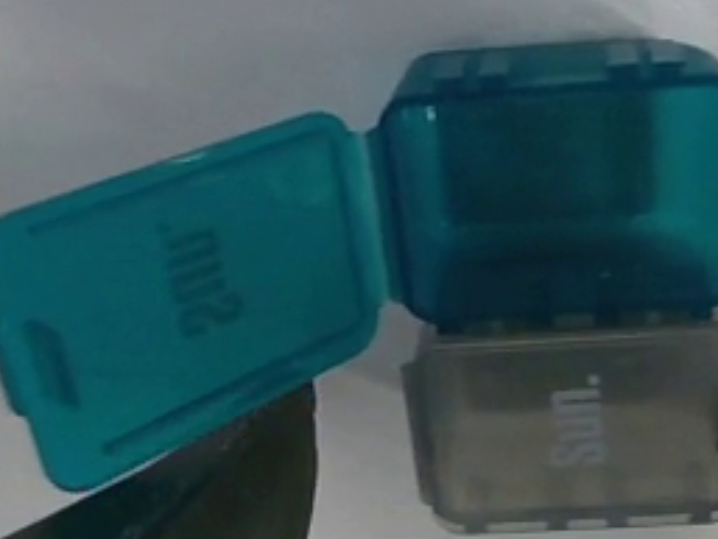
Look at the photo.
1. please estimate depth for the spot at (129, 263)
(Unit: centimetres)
9.7 cm.
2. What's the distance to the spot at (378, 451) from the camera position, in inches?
6.2 in.
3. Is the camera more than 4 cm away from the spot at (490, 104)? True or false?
True.
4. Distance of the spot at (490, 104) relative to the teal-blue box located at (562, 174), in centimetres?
1.0 cm.
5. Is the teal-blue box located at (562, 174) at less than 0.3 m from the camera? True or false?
True.
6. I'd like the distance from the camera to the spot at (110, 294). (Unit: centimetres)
9.7 cm.
